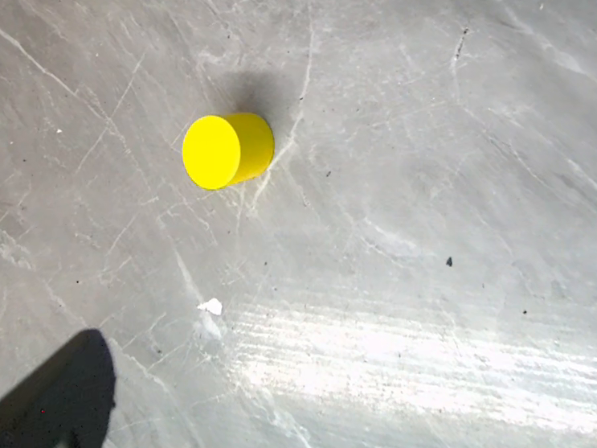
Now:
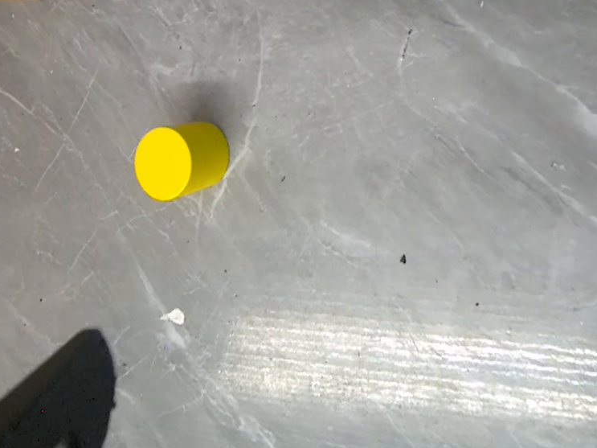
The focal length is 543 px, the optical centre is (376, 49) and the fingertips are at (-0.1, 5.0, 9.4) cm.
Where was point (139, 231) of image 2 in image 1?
[179, 218]
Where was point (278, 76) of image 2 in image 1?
[327, 70]
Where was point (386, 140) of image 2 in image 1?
[436, 140]
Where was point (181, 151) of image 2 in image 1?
[231, 141]
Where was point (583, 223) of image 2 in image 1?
out of view
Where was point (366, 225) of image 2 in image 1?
[412, 225]
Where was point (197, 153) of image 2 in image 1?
[246, 144]
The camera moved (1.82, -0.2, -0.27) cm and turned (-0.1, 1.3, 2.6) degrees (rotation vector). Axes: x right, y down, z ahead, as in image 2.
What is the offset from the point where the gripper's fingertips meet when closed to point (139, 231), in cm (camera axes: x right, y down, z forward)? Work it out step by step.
Match in image 1: (179, 218)
Lens distortion: small
Without the rotation = (179, 218) rotated by (0.1, -1.3, -2.6) degrees = (173, 227)
Disparity in x = 173 - 139 = 34 px
Pixels from centre = 173 - 376 = -203 px
Depth = (focal length · move right - pixels from centre · move ahead) / disparity = (543 · 1.82 - (-203) · (-0.27)) / 34 = (988.26 - 54.81) / 34 = 933.45 / 34 = 27.5 cm
Right of the camera ≈ -12.0 cm
Down from the camera ≈ 8.6 cm
Offset = (right, down, depth) - fingertips = (-12.0, 8.6, 27.5) - (-0.1, 5.0, 9.4) = (-11.9, 3.6, 18.1) cm
Is that point where the fingertips would close? no
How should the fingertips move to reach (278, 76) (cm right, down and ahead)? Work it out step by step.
Match in image 1: (327, 70)
Lens distortion: small
Without the rotation = (327, 70) rotated by (0.1, -1.3, -2.6) degrees = (316, 72)
Disparity in x = 316 - 278 = 38 px
Pixels from centre = 316 - 376 = -60 px
Depth = (focal length · move right - pixels from centre · move ahead) / disparity = (543 · 1.82 - (-60) · (-0.27)) / 38 = (988.26 - 16.2) / 38 = 972.06 / 38 = 25.6 cm
Right of the camera = (x - centre x) · depth / focal length = (278 - 376) · 25.6 / 543 = -4.6 cm
Down from the camera = (y - centre y) · depth / focal length = (76 - 49) · 25.6 / 543 = 1.3 cm
Offset = (right, down, depth) - fingertips = (-4.6, 1.3, 25.6) - (-0.1, 5.0, 9.4) = (-4.5, -3.7, 16.2) cm
Is that point where the fingertips would close? no
